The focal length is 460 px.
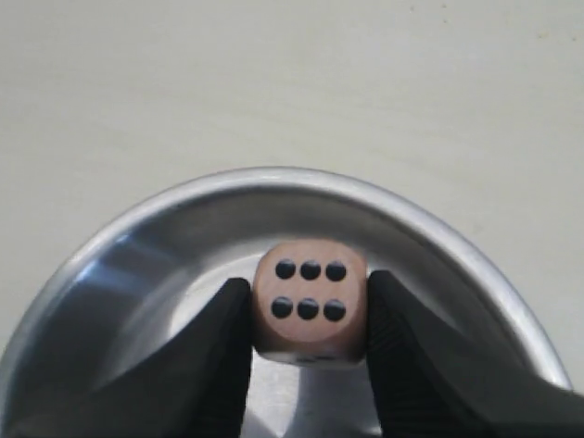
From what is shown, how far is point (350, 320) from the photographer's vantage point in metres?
0.090

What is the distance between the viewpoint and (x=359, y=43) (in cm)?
22.0

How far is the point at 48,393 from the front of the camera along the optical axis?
159 mm

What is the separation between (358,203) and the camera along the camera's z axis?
142mm

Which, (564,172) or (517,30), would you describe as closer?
(564,172)

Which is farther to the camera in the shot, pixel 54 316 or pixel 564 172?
pixel 564 172

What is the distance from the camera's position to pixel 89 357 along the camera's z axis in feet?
0.562

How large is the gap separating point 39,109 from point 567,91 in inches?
10.03

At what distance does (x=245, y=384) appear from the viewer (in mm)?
68

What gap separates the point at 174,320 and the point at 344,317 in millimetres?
110

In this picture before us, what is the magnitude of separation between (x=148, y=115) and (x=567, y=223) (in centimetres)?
19.2

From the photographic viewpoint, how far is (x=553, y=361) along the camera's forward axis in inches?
4.65

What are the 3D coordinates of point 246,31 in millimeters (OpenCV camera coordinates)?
(-24, -98, 235)

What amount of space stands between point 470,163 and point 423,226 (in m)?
0.072

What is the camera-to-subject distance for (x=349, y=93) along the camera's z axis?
21.1 centimetres

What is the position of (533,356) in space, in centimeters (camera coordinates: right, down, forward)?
(6.2, 3.5, 11.9)

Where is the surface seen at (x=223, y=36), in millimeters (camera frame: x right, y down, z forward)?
(-36, -95, 236)

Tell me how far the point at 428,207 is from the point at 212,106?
113mm

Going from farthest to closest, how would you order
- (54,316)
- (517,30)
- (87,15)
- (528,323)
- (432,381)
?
(87,15) → (517,30) → (54,316) → (528,323) → (432,381)

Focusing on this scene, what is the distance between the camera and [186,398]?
6.4 cm

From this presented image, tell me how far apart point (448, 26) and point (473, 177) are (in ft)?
0.255

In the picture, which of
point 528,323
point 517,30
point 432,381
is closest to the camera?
point 432,381

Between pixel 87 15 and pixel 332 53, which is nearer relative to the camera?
pixel 332 53
